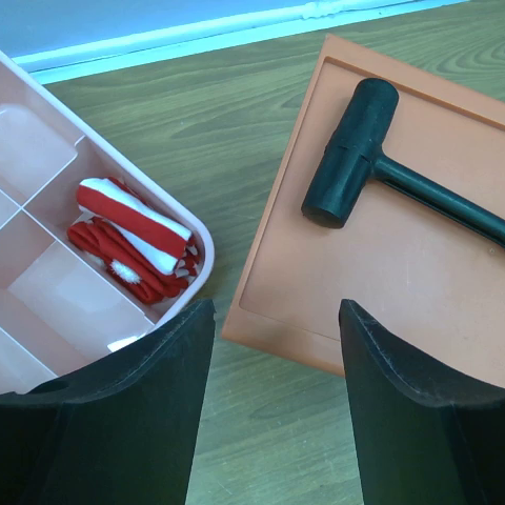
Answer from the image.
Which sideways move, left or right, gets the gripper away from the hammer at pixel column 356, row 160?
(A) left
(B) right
A
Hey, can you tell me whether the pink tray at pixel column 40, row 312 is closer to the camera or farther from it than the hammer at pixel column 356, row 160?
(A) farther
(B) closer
A
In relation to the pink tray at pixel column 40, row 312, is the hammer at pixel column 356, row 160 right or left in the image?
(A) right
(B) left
A
